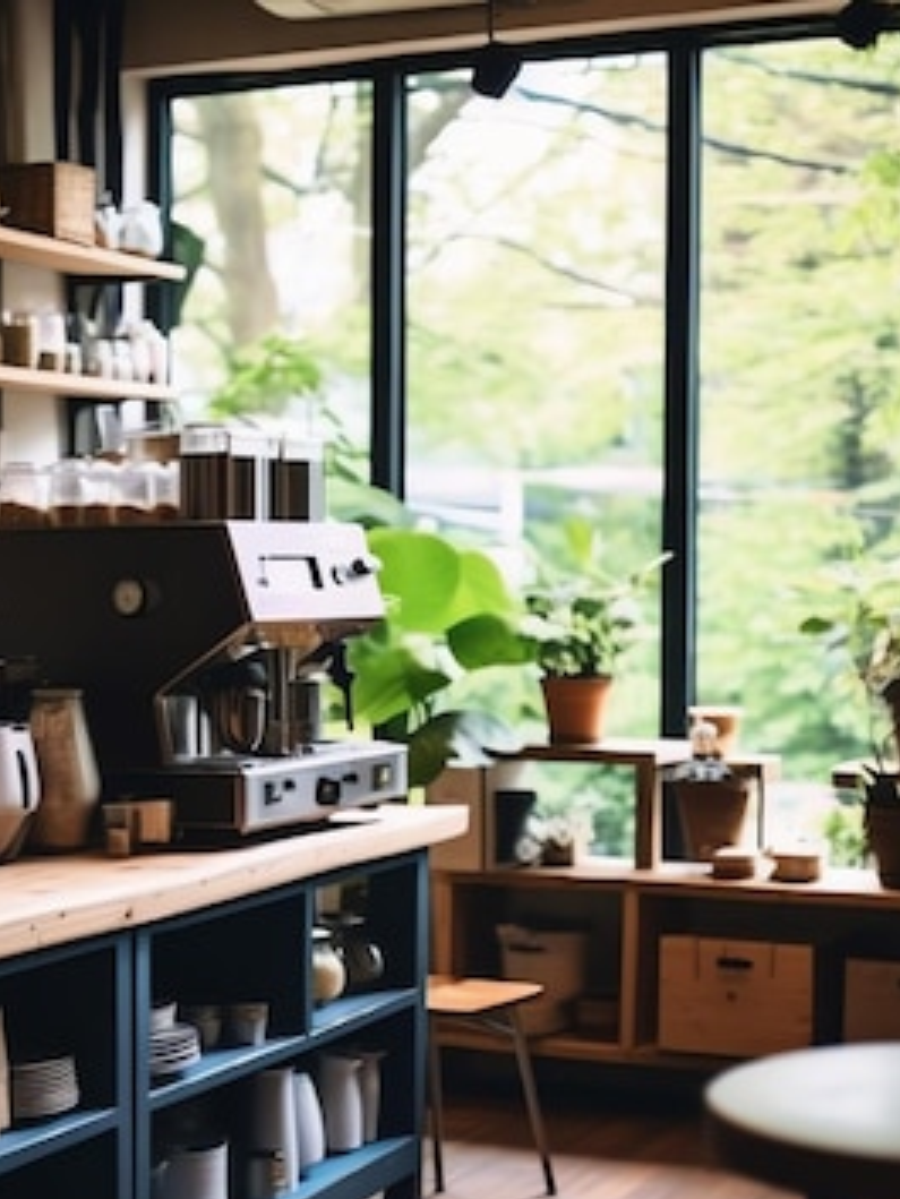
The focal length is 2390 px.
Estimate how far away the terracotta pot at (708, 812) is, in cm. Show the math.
Opposite edges: (709, 779), (709, 860)
Actual size: about 19.0 cm
Apparent size = 860 - 779 = 81 px
Distance from the camera = focal length * actual size / apparent size = 2390 * 19.0 / 81 = 560.6 cm
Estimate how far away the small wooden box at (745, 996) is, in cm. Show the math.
Opposite edges: (656, 997), (814, 997)
Actual size: about 35.9 cm
Apparent size = 814 - 656 = 158 px
Distance from the camera = focal length * actual size / apparent size = 2390 * 35.9 / 158 = 543.0 cm
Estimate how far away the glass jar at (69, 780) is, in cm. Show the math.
Opposite edges: (63, 688), (67, 852)
Actual size: about 26.8 cm
Apparent size = sqrt((67 - 63)^2 + (852 - 688)^2) = 164 px
Distance from the camera = focal length * actual size / apparent size = 2390 * 26.8 / 164 = 390.6 cm
